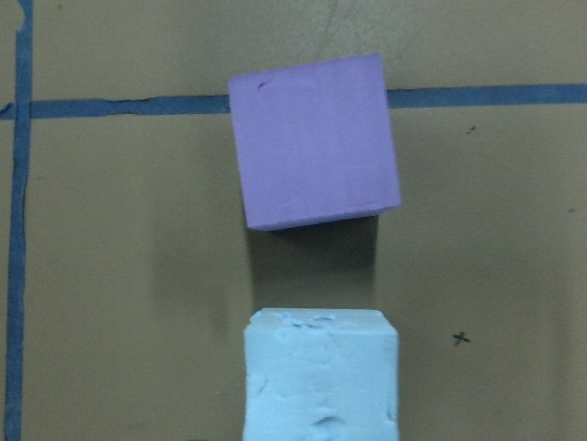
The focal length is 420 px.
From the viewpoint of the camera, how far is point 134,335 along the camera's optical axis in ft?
0.728

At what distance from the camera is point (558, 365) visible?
21.1cm

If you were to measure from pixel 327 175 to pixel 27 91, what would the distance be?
0.595ft

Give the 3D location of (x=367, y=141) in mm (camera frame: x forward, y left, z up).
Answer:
(160, -27, 29)

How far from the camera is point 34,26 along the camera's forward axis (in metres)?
0.233

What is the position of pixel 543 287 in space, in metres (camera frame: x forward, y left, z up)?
(0.213, -0.125, -0.034)

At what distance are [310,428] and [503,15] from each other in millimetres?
220

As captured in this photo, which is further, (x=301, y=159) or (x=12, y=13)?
(x=12, y=13)

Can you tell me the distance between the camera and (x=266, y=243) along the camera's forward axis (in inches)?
8.69

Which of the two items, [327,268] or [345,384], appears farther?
[327,268]

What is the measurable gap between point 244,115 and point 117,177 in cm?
9.9

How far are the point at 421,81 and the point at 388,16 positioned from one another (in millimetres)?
39

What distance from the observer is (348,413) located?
158 millimetres

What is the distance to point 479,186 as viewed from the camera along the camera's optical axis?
0.217m

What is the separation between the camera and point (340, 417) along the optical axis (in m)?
0.158

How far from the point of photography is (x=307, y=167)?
0.161 metres

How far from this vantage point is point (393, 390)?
160mm

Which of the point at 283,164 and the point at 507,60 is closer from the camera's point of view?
the point at 283,164

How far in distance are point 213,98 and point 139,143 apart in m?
0.046

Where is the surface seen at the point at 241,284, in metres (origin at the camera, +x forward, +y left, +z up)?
(0.221, 0.028, -0.034)

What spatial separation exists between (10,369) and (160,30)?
0.198 m
